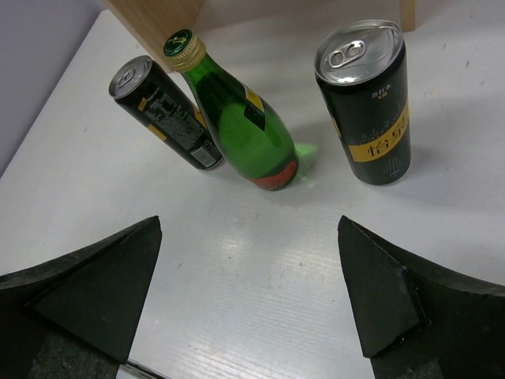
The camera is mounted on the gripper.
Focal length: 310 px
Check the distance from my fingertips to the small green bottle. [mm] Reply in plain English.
Measured at the fingertips, my distance to the small green bottle is 135 millimeters.
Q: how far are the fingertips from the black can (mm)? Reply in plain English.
The gap between the jaw tips and the black can is about 215 millimeters.
